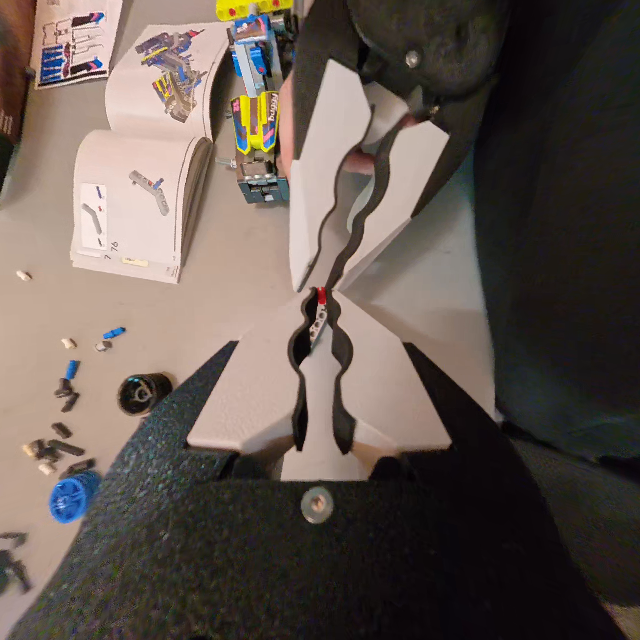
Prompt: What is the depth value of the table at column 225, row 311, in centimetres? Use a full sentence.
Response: The camera is separated from the table at column 225, row 311 by 22.5 cm.

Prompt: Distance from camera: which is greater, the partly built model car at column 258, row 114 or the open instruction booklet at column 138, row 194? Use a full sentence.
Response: Of the partly built model car at column 258, row 114 and the open instruction booklet at column 138, row 194, the one farther from the camera is the open instruction booklet.

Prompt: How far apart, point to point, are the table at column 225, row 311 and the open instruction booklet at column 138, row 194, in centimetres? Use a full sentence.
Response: The table at column 225, row 311 and the open instruction booklet at column 138, row 194 are 12.4 cm apart.

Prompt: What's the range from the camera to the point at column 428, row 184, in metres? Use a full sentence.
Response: In camera coordinates, the point at column 428, row 184 has a depth of 0.137 m.

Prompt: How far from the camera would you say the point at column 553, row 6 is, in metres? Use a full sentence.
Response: The camera sees the point at column 553, row 6 at a depth of 0.126 m.

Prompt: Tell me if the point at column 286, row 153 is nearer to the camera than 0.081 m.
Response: nope

